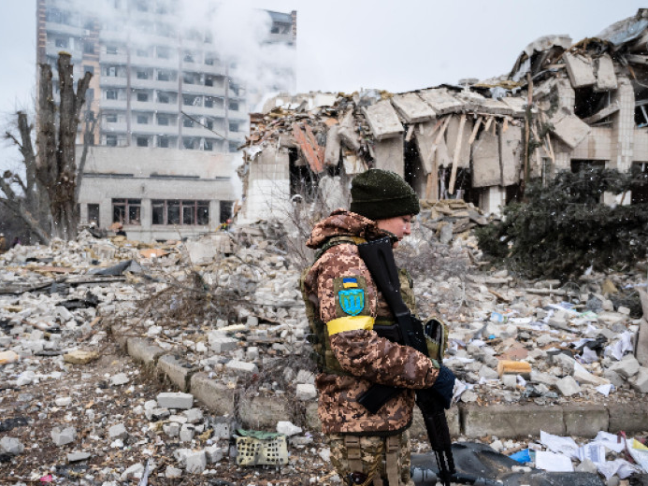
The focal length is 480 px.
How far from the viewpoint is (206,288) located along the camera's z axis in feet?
17.1

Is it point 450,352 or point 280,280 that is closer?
point 450,352

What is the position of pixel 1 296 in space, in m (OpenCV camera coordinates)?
(-5.08, 0.85, 7.33)

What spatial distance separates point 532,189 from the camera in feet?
23.0

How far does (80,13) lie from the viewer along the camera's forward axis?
5176cm

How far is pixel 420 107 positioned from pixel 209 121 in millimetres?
43949

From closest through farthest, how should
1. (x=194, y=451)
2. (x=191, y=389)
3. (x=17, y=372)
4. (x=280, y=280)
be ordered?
1. (x=194, y=451)
2. (x=191, y=389)
3. (x=17, y=372)
4. (x=280, y=280)

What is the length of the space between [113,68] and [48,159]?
140 feet

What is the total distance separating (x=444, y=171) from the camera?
13.0 m

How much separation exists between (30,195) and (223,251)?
14.6m

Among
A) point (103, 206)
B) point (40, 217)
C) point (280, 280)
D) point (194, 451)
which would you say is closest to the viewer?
point (194, 451)

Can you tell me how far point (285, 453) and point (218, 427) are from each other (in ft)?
1.78

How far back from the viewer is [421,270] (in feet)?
20.0

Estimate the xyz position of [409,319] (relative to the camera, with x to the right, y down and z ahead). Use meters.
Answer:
(0.30, 0.27, 1.70)

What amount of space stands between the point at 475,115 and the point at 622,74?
17.3ft

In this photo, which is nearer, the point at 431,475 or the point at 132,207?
the point at 431,475

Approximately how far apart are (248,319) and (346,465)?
10.8ft

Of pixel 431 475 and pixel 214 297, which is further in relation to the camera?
pixel 214 297

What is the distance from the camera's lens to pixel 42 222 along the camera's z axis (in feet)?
51.8

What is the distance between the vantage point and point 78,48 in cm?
5113

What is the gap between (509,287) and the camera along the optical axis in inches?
270

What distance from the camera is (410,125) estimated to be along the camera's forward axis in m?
12.5

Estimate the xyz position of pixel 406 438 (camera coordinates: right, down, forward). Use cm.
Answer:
(32, 77, 190)
